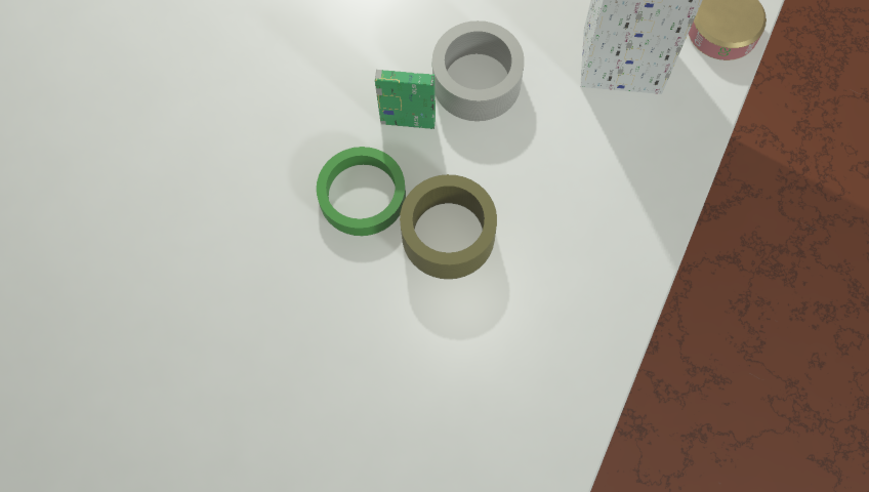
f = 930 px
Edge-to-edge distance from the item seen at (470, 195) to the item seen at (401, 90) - 80 mm
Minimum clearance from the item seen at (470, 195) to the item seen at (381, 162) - 8 mm
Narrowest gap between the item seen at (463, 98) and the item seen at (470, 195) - 92 mm
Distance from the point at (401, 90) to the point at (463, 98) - 77 mm
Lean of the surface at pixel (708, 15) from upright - 90 deg
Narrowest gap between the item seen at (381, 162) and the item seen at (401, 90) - 42 mm
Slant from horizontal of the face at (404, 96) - 90 deg
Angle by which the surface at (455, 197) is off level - 90 deg
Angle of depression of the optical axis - 70 deg
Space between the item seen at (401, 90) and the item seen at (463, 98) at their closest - 17 mm
